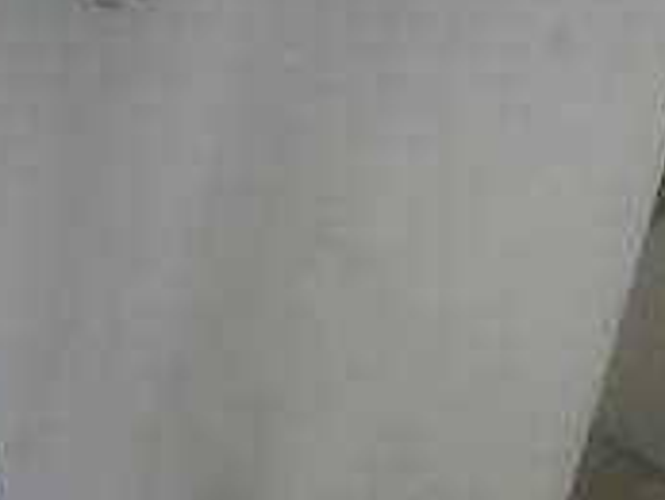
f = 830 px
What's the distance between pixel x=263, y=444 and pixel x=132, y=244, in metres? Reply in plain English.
The estimated distance from pixel x=132, y=244 to pixel x=263, y=444 is 0.070 meters.
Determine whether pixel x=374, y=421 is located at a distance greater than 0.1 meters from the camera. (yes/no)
yes
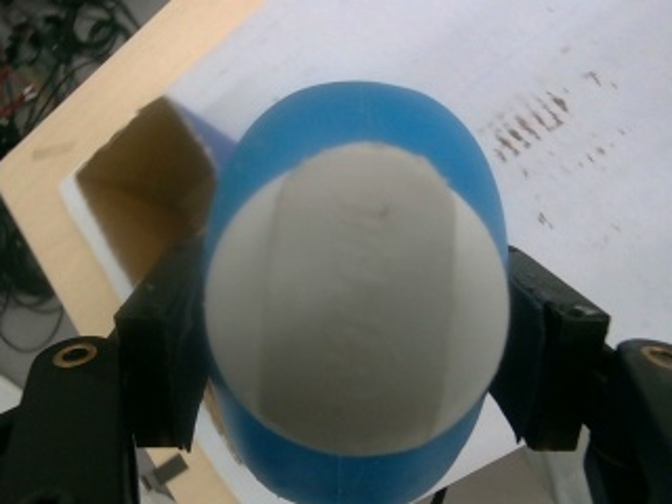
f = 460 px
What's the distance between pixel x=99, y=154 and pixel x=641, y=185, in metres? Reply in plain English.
The estimated distance from pixel x=641, y=185 to pixel x=99, y=154 is 0.444 meters.
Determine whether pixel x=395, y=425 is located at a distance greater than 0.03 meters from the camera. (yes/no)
yes
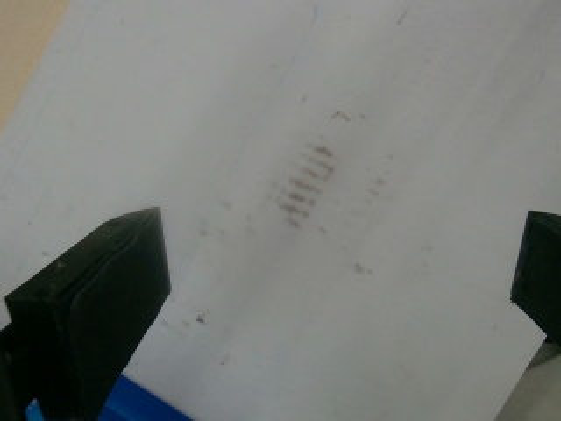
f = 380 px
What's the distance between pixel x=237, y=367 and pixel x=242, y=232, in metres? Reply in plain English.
The estimated distance from pixel x=242, y=232 to pixel x=237, y=367 is 0.117 meters.
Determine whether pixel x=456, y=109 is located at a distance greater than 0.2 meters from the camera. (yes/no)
yes
